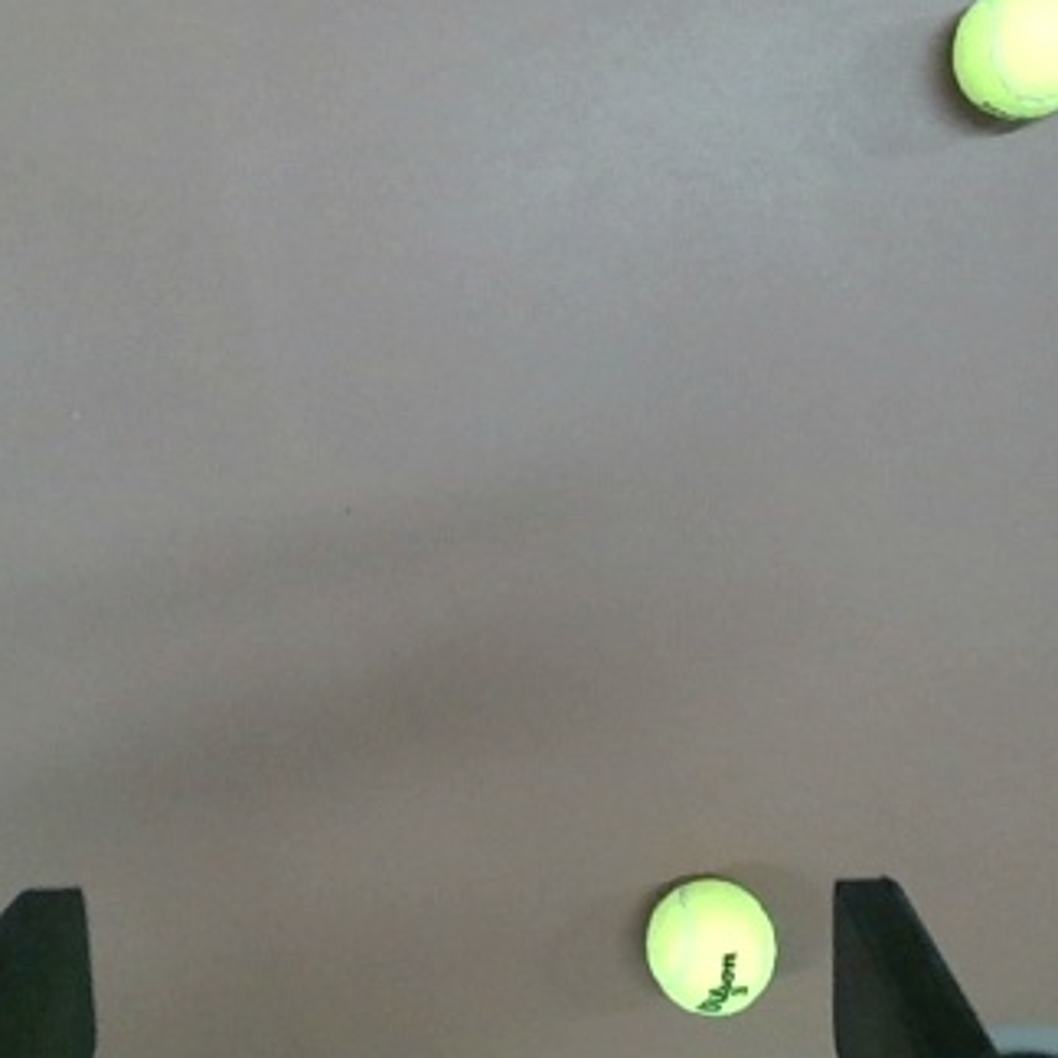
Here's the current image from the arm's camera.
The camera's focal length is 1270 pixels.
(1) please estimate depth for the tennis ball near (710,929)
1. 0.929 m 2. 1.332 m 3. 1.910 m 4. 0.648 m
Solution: 4.
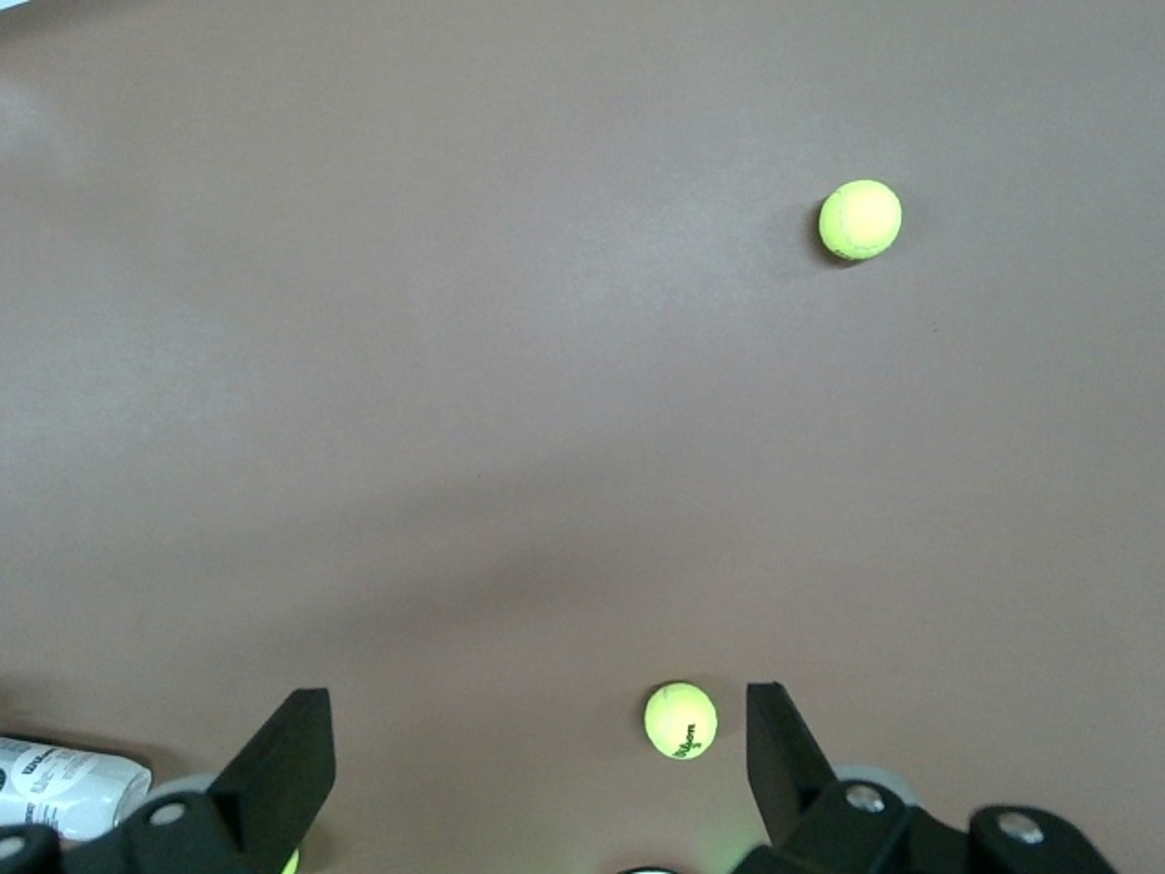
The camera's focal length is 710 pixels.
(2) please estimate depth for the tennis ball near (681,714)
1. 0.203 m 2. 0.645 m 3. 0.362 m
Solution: 2.
